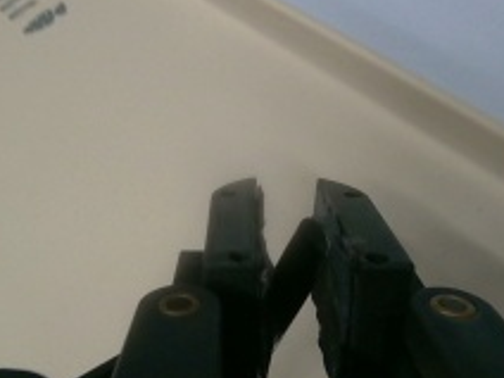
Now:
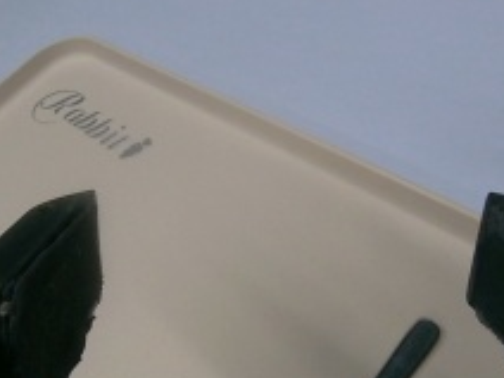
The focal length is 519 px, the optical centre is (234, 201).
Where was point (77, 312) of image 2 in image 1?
on the gripper
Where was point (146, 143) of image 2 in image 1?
[59, 11]
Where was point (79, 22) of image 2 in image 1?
out of view
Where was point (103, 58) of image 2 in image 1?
out of view
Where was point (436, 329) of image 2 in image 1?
hidden
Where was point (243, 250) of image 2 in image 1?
[180, 179]
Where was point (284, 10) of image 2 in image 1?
out of view
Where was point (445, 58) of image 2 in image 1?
out of view
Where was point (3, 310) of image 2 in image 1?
on the gripper
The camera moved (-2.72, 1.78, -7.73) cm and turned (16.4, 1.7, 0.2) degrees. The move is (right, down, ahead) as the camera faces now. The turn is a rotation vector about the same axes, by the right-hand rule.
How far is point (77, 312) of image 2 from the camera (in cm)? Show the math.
Same point in image 1: it moves with the camera, so can't triangulate
Depth: about 8.4 cm
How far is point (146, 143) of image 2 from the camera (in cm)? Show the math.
Same point in image 1: (59, 11)
Lens distortion: small
Corrected for the turn = (59, 11) rotated by (-16.4, -1.7, -0.2) degrees = (52, 167)
Shift in x = 52 - 146 = -94 px
Pixels from centre = 52 - 234 = -182 px
Depth = (focal length * move right - pixels from centre * move ahead) / shift = (519 * (-2.72) - (-182) * (-7.73)) / (-94) = (-1411.68 - 1406.86) / (-94) = -2818.54 / (-94) = 30.0 cm
